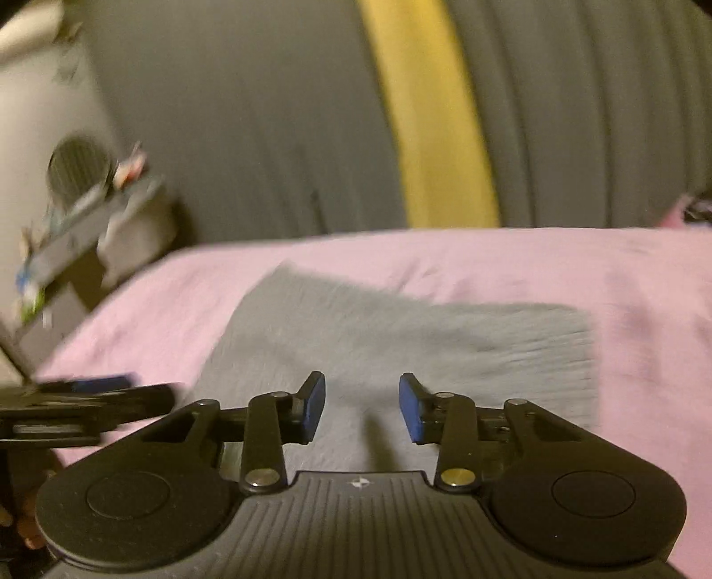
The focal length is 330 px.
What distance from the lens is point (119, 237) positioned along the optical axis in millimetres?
1094

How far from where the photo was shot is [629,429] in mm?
167

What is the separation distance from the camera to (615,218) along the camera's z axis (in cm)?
84.4

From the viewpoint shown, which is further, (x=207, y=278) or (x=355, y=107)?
(x=355, y=107)

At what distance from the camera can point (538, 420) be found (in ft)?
0.256

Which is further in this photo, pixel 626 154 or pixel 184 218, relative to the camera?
pixel 184 218

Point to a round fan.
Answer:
[80,169]

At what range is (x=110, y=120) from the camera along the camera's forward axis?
1.222 meters

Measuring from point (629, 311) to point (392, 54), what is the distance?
0.958 metres

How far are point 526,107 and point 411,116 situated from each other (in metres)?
0.360

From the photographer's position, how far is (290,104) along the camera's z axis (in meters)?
1.011

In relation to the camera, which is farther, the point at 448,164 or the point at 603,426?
the point at 448,164

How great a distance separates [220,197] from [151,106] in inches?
24.28

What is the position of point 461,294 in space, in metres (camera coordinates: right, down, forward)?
(0.106, -0.008, 0.338)

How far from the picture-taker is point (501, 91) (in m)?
0.763

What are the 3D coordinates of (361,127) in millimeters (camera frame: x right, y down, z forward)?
(1, -583, 1001)

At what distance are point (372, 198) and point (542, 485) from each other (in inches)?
46.56

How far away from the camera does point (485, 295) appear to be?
325mm
